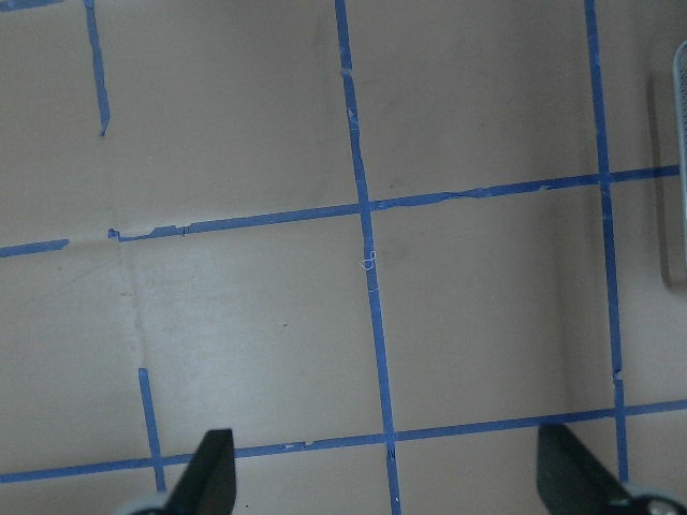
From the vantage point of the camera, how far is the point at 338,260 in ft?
1.629

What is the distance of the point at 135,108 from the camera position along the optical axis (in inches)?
19.09

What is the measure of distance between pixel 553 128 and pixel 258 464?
452 millimetres

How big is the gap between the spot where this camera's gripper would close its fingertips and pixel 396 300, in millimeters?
342

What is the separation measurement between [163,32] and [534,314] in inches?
18.01

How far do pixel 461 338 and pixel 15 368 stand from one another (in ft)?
1.509

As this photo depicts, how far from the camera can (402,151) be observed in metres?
0.486

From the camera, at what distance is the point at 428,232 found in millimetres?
493

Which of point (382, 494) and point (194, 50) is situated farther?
point (382, 494)

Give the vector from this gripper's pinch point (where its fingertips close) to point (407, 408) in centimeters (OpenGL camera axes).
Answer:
(4.8, -9.8, -35.0)

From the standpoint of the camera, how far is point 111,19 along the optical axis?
477 millimetres

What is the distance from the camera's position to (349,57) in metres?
0.478

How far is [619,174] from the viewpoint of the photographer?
48.4cm

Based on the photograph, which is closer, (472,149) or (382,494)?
(472,149)

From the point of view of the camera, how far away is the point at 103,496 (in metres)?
0.523

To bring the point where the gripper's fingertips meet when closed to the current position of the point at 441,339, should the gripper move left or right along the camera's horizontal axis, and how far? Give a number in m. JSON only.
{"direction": "right", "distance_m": 0.082}

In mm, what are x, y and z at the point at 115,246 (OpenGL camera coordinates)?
(-235, 8, -498)

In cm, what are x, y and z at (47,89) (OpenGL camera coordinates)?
(-29.6, 16.2, -48.4)

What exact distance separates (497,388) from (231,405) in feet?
0.898

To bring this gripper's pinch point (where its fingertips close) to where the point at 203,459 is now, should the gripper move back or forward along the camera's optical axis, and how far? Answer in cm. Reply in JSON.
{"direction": "back", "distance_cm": 3.4}

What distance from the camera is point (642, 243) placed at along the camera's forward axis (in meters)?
0.490

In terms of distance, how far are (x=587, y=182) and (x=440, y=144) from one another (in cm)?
14.9

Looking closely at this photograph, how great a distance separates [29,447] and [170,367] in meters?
0.176

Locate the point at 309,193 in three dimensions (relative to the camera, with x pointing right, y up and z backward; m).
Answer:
(-0.040, 0.060, -0.491)
